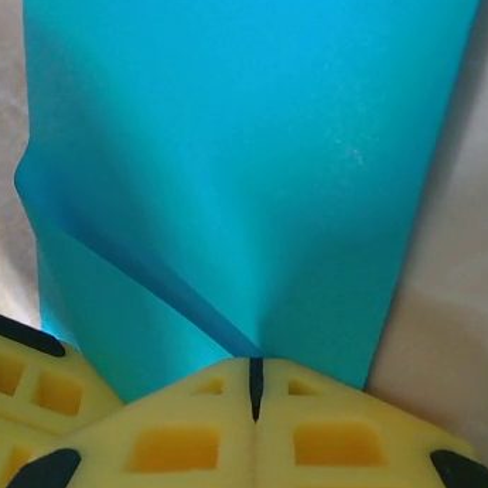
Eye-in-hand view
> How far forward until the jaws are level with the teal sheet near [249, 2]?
1.0 centimetres.
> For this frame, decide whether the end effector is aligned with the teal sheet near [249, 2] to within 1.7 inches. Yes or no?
No.
